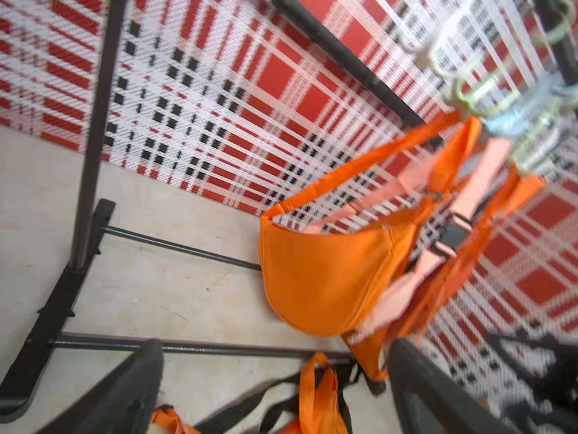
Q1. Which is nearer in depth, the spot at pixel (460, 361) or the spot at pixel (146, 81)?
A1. It looks like the spot at pixel (146, 81) is nearer.

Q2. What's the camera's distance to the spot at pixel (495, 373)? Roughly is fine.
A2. Roughly 66cm from the viewpoint.

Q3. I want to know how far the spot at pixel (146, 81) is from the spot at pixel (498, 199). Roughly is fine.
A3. Somewhere around 71cm.

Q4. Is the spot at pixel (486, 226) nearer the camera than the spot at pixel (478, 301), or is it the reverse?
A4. The spot at pixel (486, 226) is closest.

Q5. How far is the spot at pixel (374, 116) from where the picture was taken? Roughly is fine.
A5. About 67cm from the camera.

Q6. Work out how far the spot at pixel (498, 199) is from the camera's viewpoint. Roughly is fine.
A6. 46cm or so.

